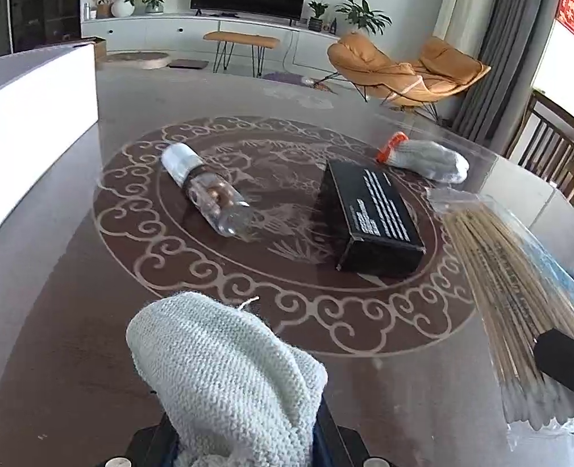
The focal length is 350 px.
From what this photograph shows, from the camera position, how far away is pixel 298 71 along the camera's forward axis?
2.536m

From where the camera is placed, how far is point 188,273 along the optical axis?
0.686 ft

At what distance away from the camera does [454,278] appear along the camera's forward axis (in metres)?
0.269

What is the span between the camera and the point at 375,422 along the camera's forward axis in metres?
0.160

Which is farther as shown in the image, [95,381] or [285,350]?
[95,381]

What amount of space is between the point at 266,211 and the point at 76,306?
6.19 inches

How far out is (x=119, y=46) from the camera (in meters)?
2.401

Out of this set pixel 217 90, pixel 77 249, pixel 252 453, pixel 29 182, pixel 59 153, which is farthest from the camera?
pixel 217 90

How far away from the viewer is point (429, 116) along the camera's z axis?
245.5 centimetres

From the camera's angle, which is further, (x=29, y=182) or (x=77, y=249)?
(x=29, y=182)

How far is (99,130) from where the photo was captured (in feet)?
1.124

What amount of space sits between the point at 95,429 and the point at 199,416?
0.090 meters

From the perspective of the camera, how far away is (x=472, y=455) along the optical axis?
0.153 m

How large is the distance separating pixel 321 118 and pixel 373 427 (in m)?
0.405

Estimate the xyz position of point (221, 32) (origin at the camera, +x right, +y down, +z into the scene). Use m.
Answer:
(-0.395, -1.439, 2.137)

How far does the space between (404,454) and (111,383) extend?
0.514 feet

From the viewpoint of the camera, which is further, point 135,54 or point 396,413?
point 135,54

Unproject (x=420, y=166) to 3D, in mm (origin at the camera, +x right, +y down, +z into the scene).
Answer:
(157, -84, 389)

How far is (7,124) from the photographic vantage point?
195mm

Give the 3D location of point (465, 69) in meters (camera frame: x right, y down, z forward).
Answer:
(1.061, -1.017, 1.719)

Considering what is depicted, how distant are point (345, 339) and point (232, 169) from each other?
7.36 inches

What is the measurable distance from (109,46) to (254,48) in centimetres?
124.7

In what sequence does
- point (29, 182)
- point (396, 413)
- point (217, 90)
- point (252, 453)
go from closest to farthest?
point (252, 453) → point (396, 413) → point (29, 182) → point (217, 90)
